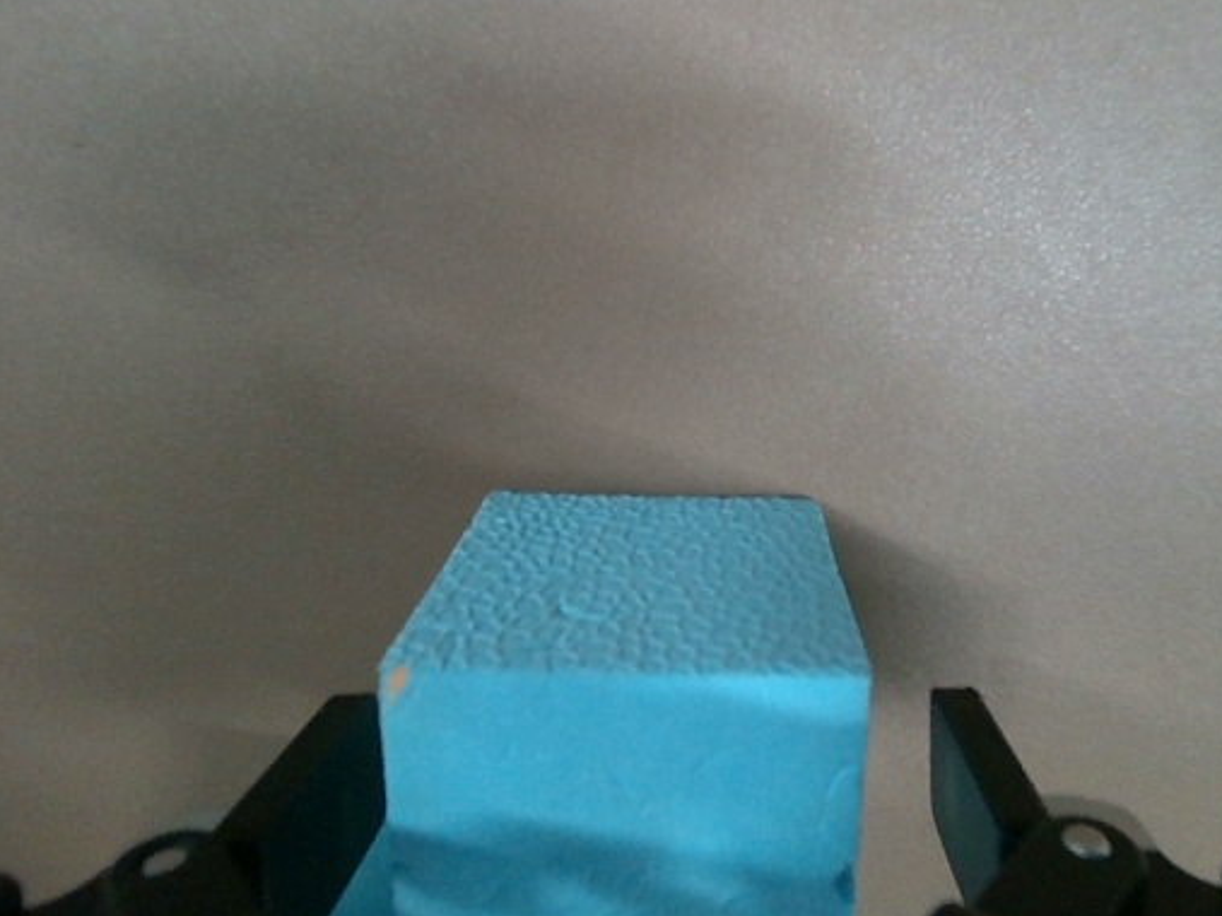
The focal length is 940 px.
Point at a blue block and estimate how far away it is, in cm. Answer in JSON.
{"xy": [625, 683], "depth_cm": 10.8}
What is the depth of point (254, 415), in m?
0.162
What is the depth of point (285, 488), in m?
0.165
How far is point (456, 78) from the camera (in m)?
0.150
